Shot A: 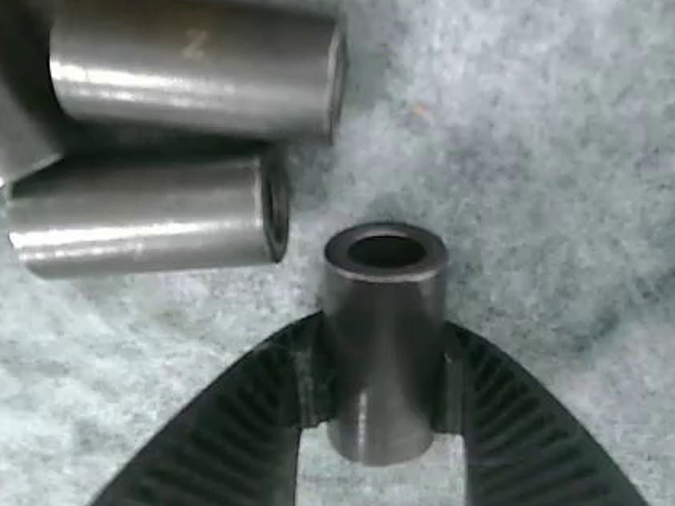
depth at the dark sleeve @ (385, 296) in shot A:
10 cm
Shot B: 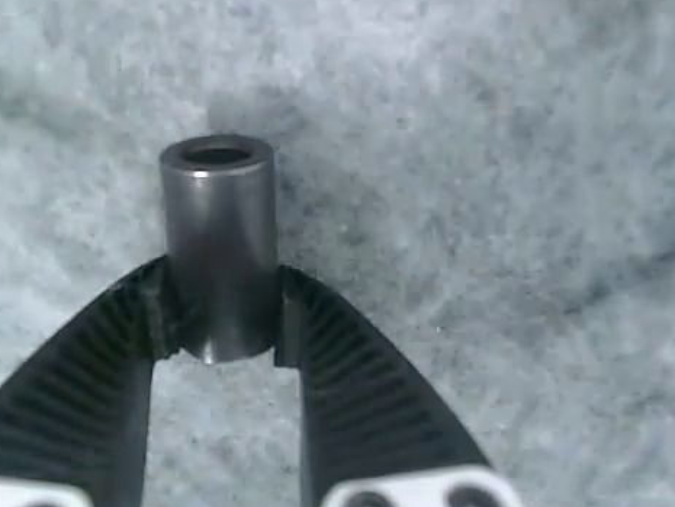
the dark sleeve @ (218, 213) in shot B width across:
2 cm
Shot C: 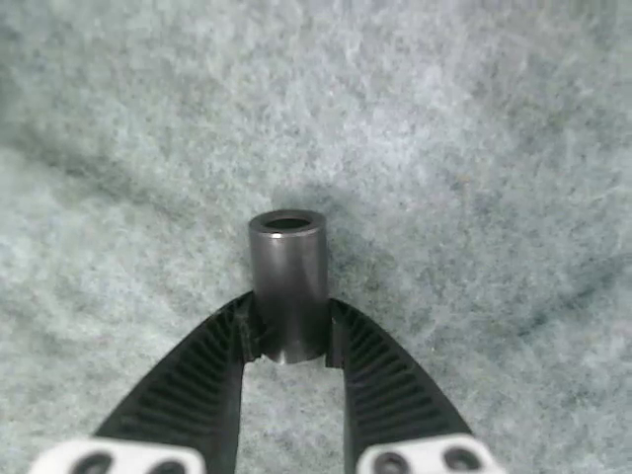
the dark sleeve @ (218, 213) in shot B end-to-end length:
4 cm
